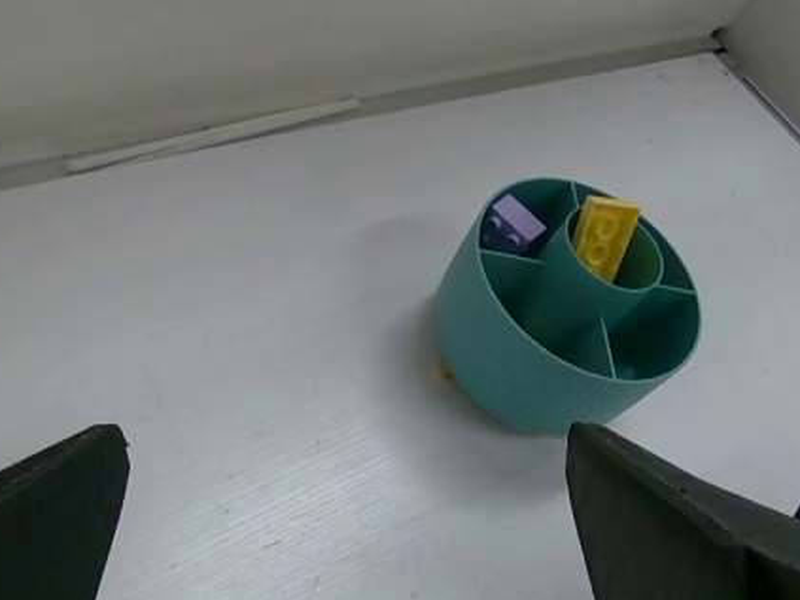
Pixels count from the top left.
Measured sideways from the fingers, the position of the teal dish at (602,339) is 135 mm right.
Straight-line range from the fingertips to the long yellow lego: 322 mm.
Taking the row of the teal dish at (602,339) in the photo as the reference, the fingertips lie below it.
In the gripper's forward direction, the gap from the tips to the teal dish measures 185 mm.
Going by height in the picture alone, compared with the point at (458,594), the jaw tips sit higher.
